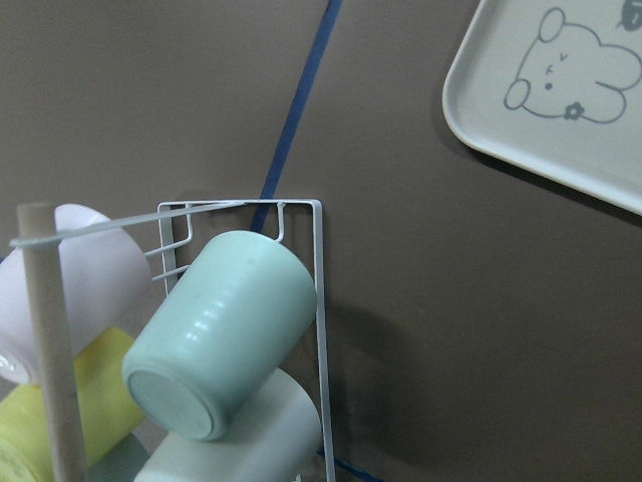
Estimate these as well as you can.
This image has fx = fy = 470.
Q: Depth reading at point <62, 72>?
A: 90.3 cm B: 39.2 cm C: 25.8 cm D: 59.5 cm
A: B
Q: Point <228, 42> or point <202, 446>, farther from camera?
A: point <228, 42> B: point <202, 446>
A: A
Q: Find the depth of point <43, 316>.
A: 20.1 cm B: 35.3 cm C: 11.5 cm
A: A
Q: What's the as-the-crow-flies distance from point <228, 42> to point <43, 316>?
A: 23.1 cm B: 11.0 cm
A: A
